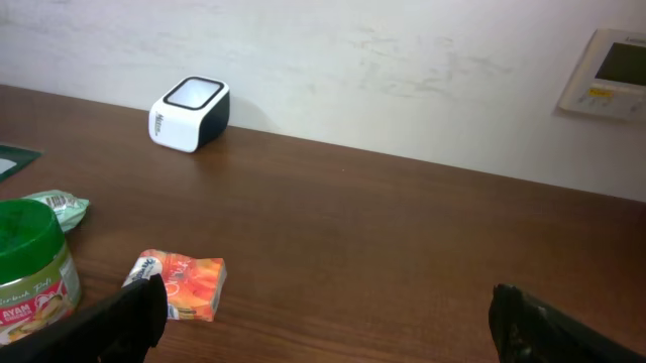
<question>Left/right offset of the packet seen at [194, 276] with respect to the end effector?
(A) 11 centimetres to the left
(B) 11 centimetres to the right</question>
<answer>(A) 11 centimetres to the left</answer>
<question>Report fingertip-to-green jar range.
(A) 46 centimetres
(B) 22 centimetres</question>
<answer>(B) 22 centimetres</answer>
<question>Tell me whether the jaws would still fall short of the packet seen at [194, 276] once pushed 9.7 centimetres along their axis.
(A) Yes
(B) No</question>
<answer>(A) Yes</answer>
